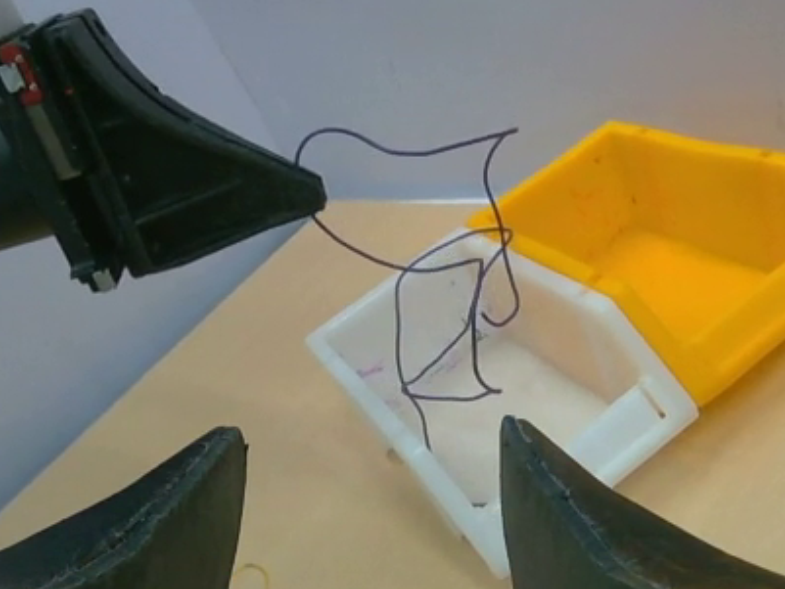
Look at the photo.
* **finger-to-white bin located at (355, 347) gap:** 12.4 inches
